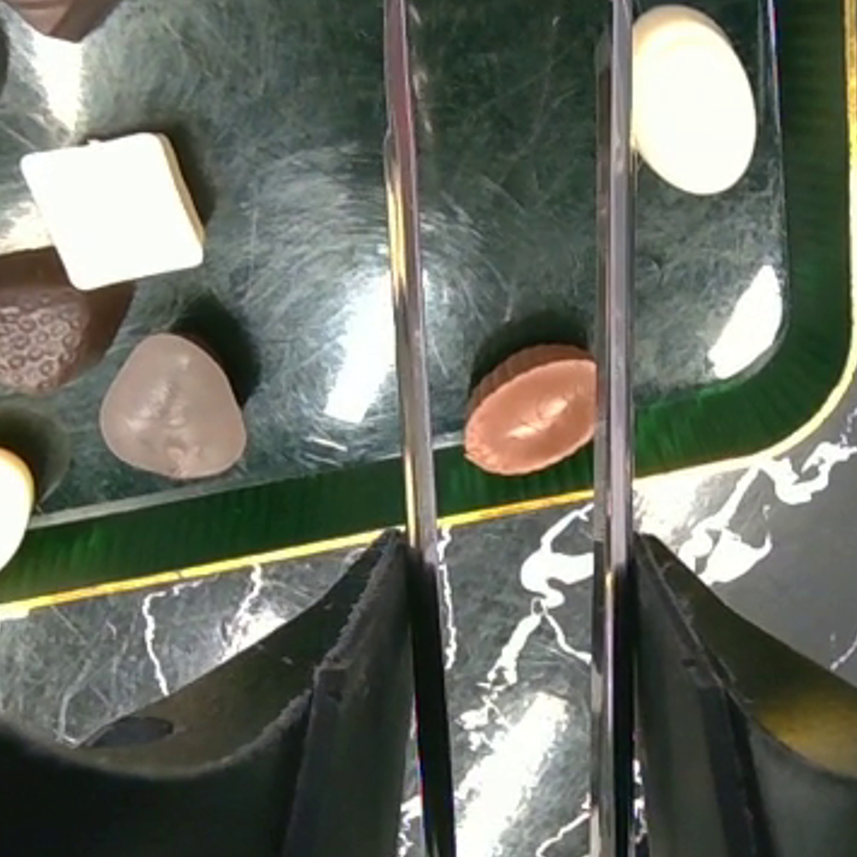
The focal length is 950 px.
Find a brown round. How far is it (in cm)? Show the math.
Pixel: (534, 404)
Opposite edges: (529, 348), (529, 471)
Span in the image = 471 - 348 = 123 px
Real span ≈ 2.9 cm
Distance from the camera = focal length * real span / span in the image = 950 * 2.9 / 123 = 22.4 cm
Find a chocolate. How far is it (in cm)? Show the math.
Pixel: (35, 331)
Opposite edges: (10, 388), (63, 269)
Span in the image = sqrt((63 - 10)^2 + (388 - 269)^2) = 130 px
Real span ≈ 2.9 cm
Distance from the camera = focal length * real span / span in the image = 950 * 2.9 / 130 = 21.2 cm
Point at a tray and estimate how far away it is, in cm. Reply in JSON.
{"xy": [245, 47], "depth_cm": 19.1}
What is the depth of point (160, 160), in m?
0.184
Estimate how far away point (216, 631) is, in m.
0.265
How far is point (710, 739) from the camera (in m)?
0.077
